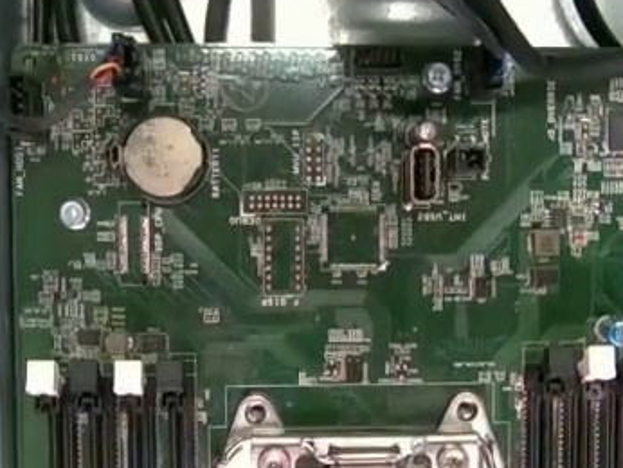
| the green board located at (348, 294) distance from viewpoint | 19 cm |
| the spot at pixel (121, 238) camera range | 19 cm |
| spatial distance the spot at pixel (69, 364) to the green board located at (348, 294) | 7 cm |
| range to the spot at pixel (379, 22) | 20 cm |
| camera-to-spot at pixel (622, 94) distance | 19 cm |
